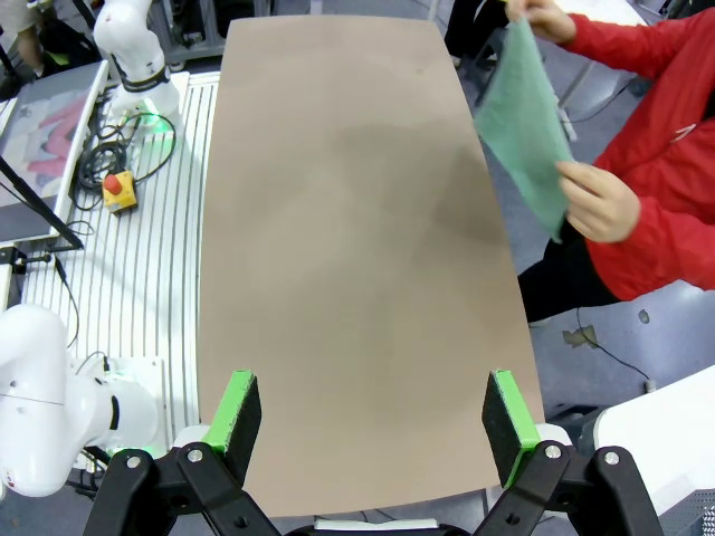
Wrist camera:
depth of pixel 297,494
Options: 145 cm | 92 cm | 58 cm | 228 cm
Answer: 58 cm
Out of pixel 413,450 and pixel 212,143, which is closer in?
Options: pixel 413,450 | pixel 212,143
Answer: pixel 413,450
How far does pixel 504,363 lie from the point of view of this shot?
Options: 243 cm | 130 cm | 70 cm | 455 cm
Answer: 70 cm
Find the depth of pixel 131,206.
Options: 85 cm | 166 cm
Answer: 85 cm
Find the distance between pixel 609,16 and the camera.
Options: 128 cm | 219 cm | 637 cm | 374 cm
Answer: 128 cm
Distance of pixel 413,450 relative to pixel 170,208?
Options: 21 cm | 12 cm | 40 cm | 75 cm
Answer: 75 cm
